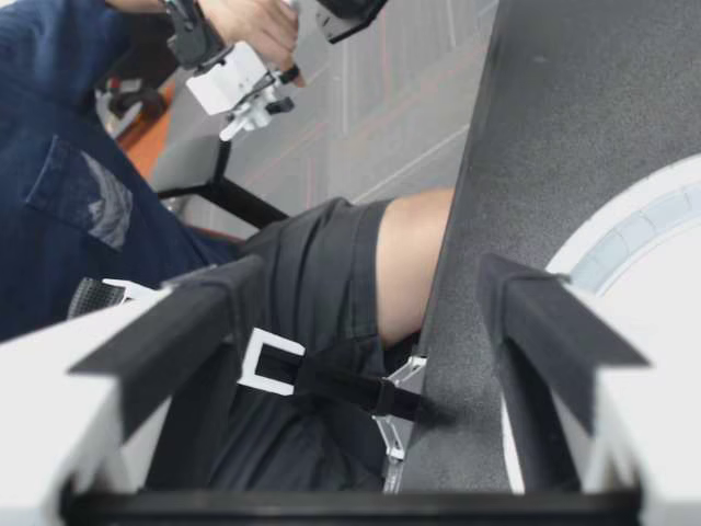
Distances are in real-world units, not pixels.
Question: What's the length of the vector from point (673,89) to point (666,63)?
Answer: 22 mm

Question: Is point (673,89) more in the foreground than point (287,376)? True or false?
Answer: true

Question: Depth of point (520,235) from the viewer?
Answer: 485 mm

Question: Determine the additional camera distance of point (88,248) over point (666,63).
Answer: 269 mm

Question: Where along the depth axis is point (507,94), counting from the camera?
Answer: 550 mm

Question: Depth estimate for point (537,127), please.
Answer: 511 mm

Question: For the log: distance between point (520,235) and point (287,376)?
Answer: 194 mm

